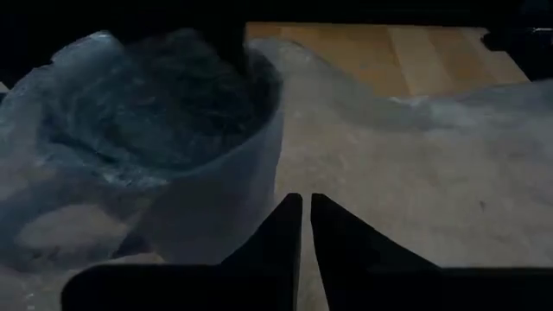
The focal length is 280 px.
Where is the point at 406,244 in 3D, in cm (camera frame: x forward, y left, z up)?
(16.7, -7.7, -5.1)

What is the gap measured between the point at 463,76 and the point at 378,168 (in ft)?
0.531

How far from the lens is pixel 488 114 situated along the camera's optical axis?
0.241 meters

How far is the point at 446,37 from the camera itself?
326 mm

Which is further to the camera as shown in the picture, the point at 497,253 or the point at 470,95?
the point at 470,95

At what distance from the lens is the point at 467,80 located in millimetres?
272

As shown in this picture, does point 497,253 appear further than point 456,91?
No

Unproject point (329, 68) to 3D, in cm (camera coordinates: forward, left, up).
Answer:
(28.6, -5.2, 9.2)

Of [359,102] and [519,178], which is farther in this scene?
[359,102]

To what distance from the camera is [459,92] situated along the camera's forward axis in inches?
10.25

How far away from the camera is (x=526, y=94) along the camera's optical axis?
10.10 inches

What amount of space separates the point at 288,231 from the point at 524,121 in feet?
0.880

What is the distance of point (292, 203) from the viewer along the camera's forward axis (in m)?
0.094

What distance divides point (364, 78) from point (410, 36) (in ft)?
0.353

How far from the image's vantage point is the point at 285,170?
202mm

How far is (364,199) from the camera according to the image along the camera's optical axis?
188 millimetres

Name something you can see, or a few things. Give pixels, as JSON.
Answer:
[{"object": "bubble wrap", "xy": [229, 186]}]

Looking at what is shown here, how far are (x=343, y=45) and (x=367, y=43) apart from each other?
0.028 meters
